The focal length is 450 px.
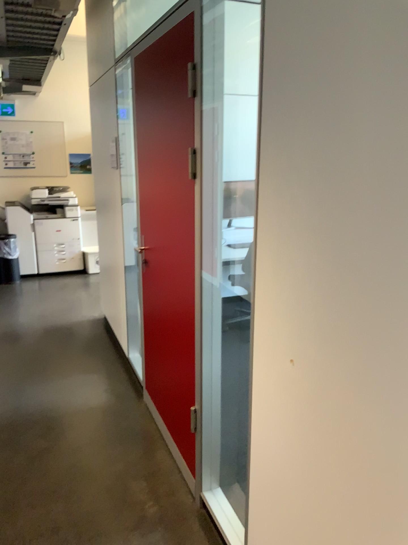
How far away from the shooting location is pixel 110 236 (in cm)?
350

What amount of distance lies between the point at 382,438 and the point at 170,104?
1684 millimetres

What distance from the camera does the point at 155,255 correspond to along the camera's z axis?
2.50 metres

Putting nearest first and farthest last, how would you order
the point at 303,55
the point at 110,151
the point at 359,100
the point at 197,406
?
the point at 359,100, the point at 303,55, the point at 197,406, the point at 110,151

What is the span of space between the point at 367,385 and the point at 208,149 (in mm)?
1095

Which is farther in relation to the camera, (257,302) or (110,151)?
(110,151)

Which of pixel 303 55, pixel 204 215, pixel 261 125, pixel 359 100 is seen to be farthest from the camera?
pixel 204 215

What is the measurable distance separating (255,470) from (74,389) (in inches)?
76.9

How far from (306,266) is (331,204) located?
0.59ft

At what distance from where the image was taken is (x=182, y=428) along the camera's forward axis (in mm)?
2322

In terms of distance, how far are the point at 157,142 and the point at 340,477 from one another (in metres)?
1.74

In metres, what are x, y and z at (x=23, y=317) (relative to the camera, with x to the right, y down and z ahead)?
(-1.74, 0.49, 4.40)

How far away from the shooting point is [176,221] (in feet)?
6.93

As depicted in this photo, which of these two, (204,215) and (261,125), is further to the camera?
(204,215)

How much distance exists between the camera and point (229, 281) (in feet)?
6.55

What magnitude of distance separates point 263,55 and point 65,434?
228 centimetres

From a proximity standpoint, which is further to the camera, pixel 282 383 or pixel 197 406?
pixel 197 406

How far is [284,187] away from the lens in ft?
3.93

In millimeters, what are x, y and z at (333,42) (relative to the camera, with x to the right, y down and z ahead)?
(277, -474, 963)

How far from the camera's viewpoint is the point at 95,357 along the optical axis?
360 centimetres

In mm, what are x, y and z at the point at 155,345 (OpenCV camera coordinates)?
(-286, 466, 2705)

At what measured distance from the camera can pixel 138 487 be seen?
7.29ft

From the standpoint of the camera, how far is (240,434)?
104 inches
